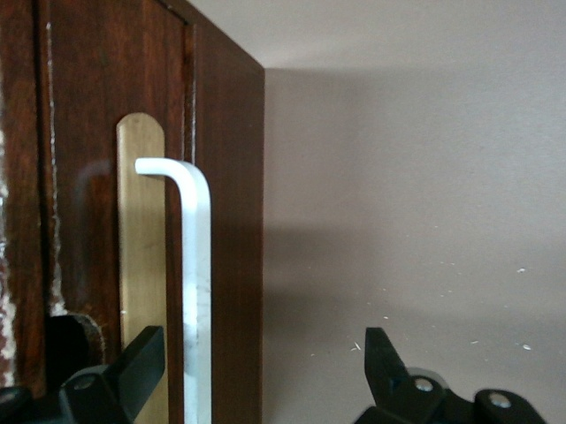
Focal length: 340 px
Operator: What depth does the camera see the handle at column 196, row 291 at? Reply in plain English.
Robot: 0.148 m or so.
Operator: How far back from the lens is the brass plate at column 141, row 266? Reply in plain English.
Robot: About 0.157 m from the camera.
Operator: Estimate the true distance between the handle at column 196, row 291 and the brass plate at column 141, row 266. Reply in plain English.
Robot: About 0.031 m.
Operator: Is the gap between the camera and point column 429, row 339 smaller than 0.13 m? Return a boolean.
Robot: false
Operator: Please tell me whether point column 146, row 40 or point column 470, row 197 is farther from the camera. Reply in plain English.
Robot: Point column 470, row 197, it's more distant.
